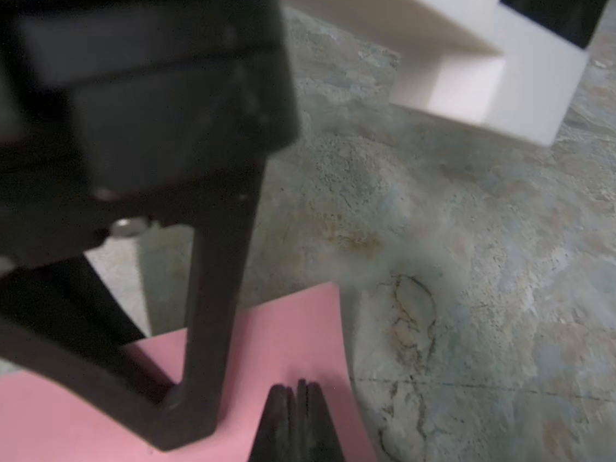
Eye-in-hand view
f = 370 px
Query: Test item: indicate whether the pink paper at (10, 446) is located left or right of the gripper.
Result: left
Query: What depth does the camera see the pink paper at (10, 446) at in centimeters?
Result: 9.3
